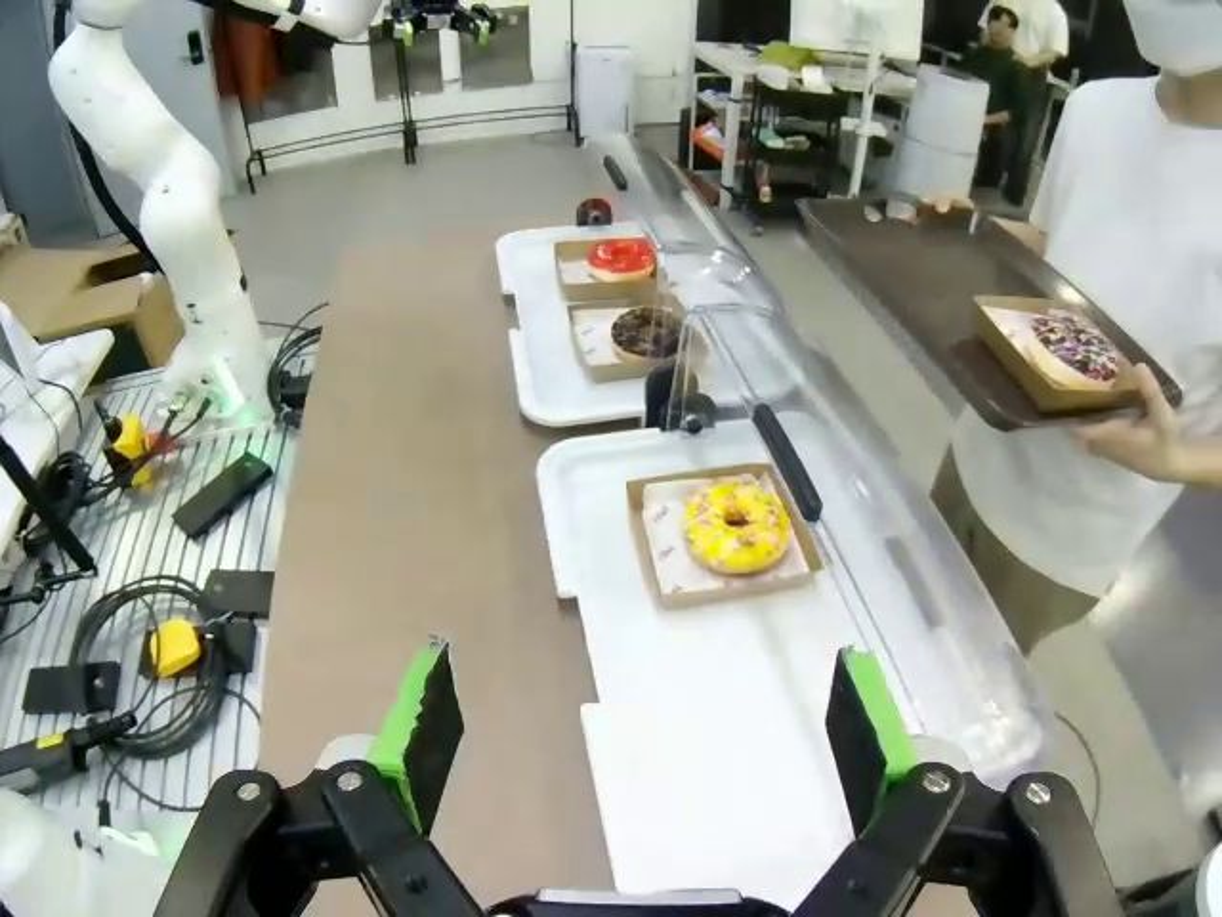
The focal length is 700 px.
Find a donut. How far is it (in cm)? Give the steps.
Position in the image: (736, 526)
Opposite edges: (684, 527), (791, 527)
Apparent span = 791 - 684 = 107 px
Real span ≈ 9.3 cm
Distance from the camera = focal length × real span / apparent span = 700 × 9.3 / 107 = 60.8 cm
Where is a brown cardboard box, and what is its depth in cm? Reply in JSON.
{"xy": [579, 287], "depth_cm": 88.0}
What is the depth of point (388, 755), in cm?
11.3
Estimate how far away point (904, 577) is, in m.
0.38
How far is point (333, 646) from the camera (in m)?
0.54
